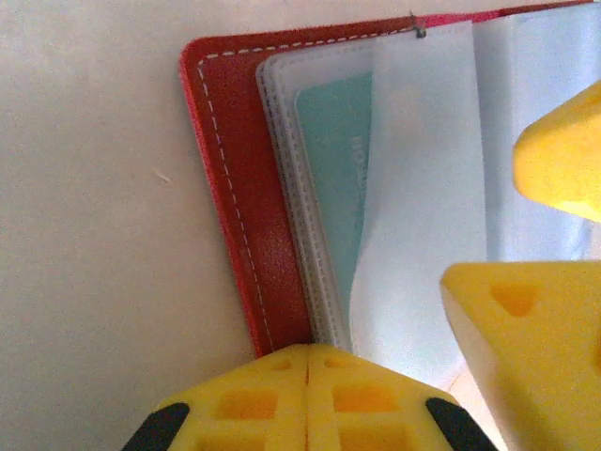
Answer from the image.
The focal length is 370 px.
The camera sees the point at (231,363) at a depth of 8.3 centimeters.
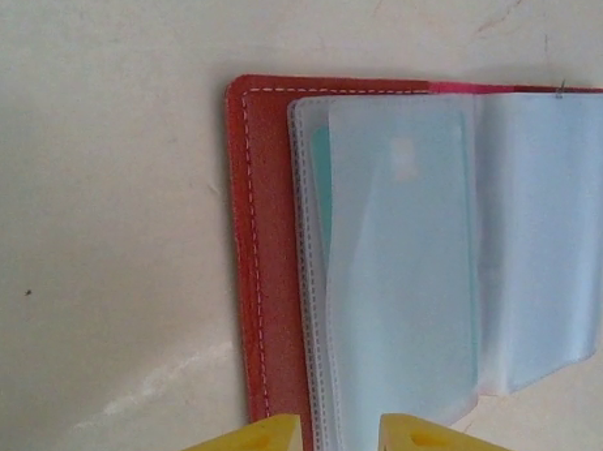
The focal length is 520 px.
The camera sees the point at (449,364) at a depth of 14.6 centimeters.
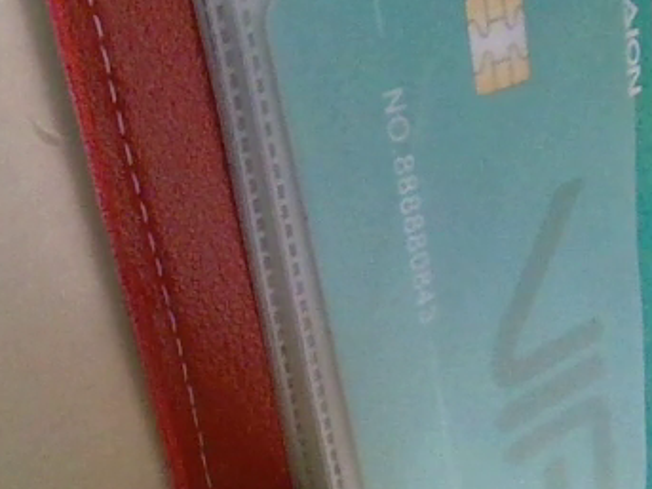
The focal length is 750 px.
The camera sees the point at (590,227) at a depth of 9.8 centimeters.
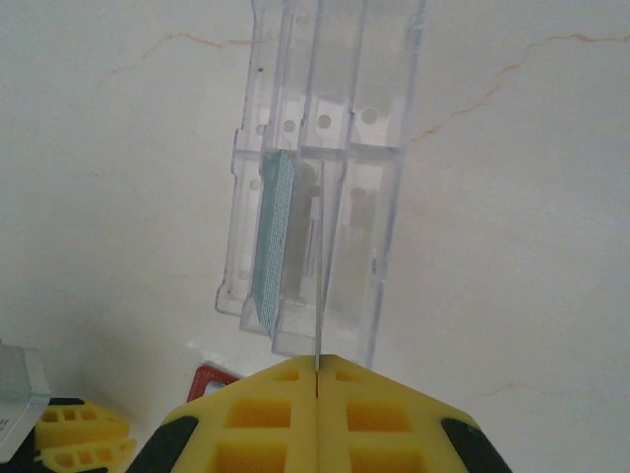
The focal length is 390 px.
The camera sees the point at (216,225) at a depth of 26.7 centimeters.
